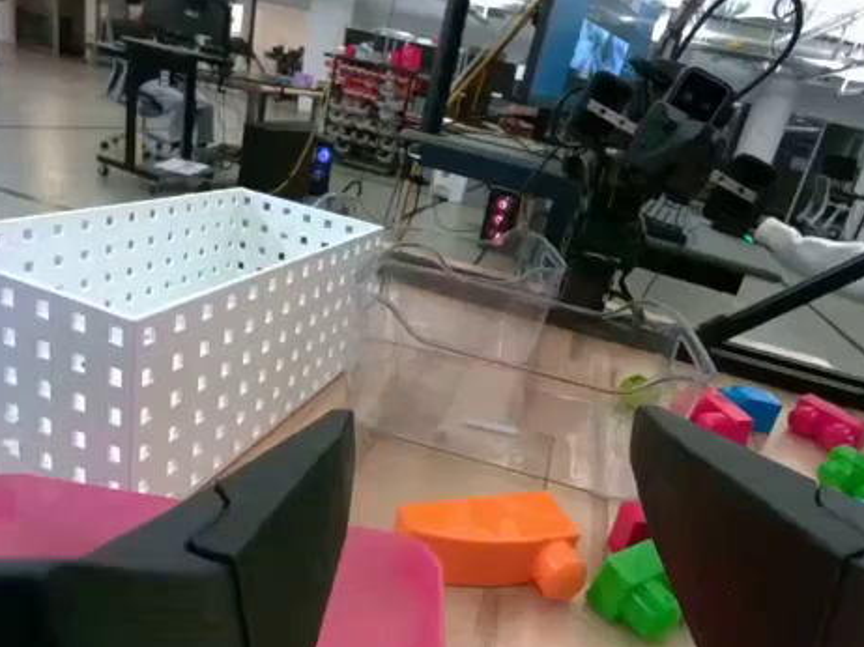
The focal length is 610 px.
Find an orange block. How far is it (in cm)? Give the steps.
Pixel: (502, 537)
Endpoints: (490, 496), (490, 586)
Apparent size = 586 − 496 = 90 px
Real size ≈ 4.6 cm
Depth = focal length × real size / apparent size = 610 × 4.6 / 90 = 31.2 cm
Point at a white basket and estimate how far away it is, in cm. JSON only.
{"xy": [124, 331], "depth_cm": 25.9}
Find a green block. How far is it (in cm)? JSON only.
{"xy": [851, 472], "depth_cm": 49.1}
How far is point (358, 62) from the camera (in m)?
3.94
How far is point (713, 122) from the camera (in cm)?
54.9
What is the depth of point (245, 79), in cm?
400.4
